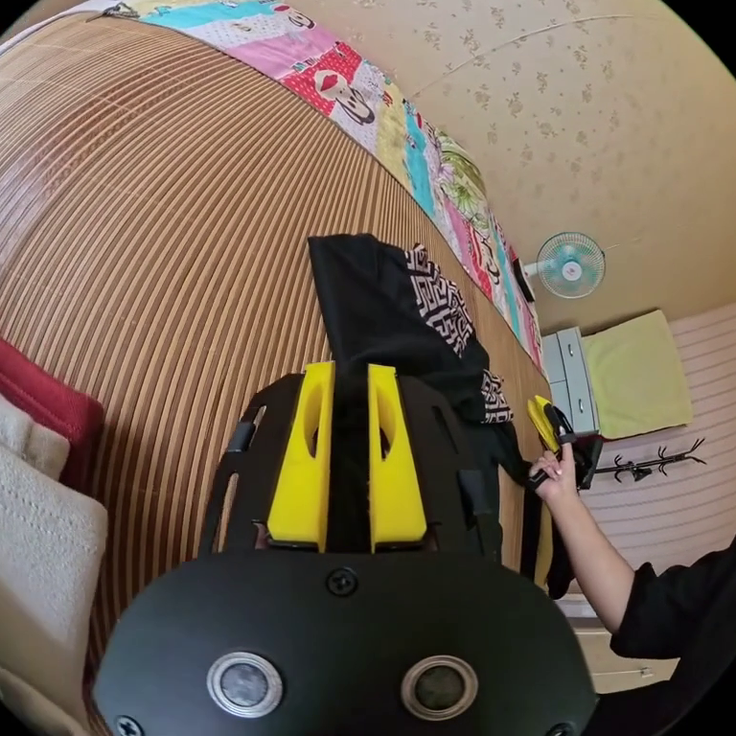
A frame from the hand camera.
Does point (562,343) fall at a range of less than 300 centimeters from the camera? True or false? True.
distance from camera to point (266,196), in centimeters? 20.8 centimeters.
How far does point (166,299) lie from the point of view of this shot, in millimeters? 138 millimeters.
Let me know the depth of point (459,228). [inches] 26.1 inches.
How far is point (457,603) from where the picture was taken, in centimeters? 4.1 centimeters.
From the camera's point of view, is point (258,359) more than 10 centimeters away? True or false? True.
